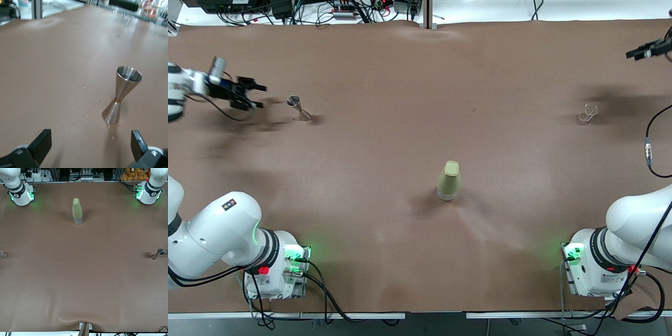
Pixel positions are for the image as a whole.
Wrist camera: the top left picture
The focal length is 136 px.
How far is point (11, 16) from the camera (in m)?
0.62
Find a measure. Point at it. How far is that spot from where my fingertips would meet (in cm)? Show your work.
Where the fingertips would meet: at (91, 136), depth: about 16.4 cm
Measure: at (121, 96), depth: about 27.3 cm
Forward = object depth - fingertip depth = 27.3 - 16.4 = 10.9 cm
Right of the fingertips: about 5.4 cm
Down from the fingertips: about -4.0 cm
Total distance = sqrt(forward^2 + right^2 + down^2) = sqrt(10.9^2 + 5.4^2 + (-4.0)^2) = 12.8 cm
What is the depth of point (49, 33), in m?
0.61
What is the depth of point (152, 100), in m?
0.40
